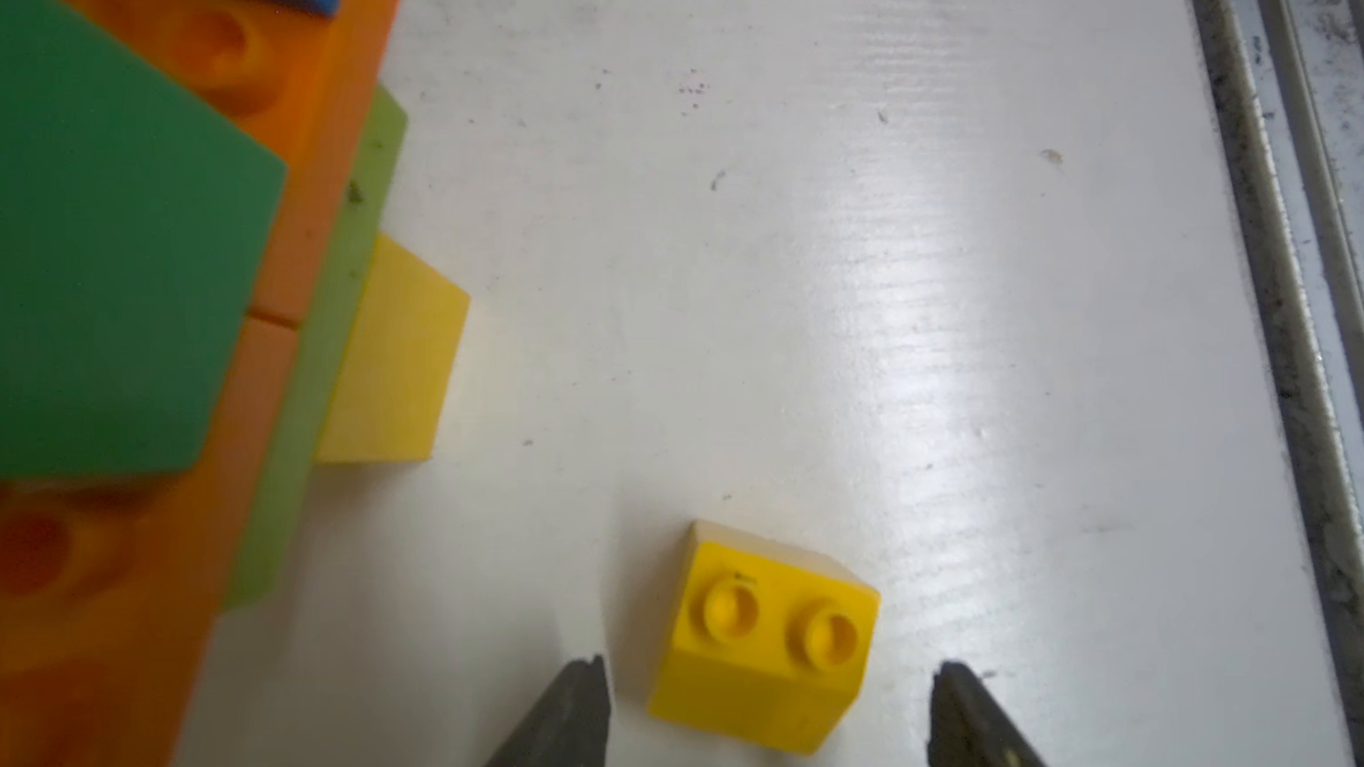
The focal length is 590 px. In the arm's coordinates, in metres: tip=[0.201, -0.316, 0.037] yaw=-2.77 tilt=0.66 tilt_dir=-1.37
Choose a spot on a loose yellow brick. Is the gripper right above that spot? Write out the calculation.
Loose yellow brick: pixel (763, 637)
Going straight down, the gripper lands at: (770, 692)
Error right in the image ≈ -0.001 m
Error up in the image ≈ 0.009 m
Image right, in the arm's axes = (cos(yaw), sin(yaw)) = (cos(-2.77), sin(-2.77)) = (-0.932, -0.363)
Image up, in the arm's axes = (-sin(yaw), cos(yaw)) = (0.363, -0.932)
Move = error right × image right + error up × image up = -0.001 × (-0.932, -0.363) + 0.009 × (0.363, -0.932) = (0.004, -0.008) m
New position = tip + move = (0.201, -0.316) + (0.004, -0.008) = (0.205, -0.324) m
Distance to move = √(0.004² + (-0.008)²) = 0.009 m
Lined up (within 0.02 m)? 0.009 < 0.02, so yes
